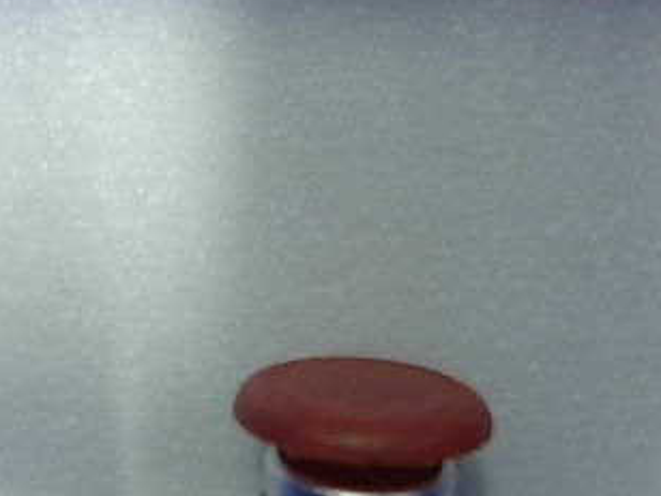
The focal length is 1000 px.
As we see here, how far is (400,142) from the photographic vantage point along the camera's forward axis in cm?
16.7

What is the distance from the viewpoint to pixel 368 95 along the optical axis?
0.546 ft

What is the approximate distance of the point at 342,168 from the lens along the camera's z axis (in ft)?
0.549

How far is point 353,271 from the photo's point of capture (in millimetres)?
169

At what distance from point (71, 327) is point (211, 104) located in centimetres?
4.5

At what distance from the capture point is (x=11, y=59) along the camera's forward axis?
162 mm

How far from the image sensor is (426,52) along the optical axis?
166 mm

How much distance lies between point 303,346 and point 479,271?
0.106 ft

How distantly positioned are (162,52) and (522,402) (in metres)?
0.085

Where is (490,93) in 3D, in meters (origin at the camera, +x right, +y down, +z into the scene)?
(0.026, -0.025, 0.167)

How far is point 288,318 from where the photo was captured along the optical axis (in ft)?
0.554

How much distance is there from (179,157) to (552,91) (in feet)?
0.205

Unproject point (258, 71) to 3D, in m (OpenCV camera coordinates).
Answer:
(-0.012, -0.029, 0.165)

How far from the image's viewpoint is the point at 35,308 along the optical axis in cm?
16.6

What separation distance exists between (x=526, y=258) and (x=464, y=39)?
38mm

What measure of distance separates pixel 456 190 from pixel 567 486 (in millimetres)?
55

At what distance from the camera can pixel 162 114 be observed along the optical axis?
0.165 meters

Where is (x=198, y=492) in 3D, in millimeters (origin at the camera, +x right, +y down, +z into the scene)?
(-23, 43, 171)
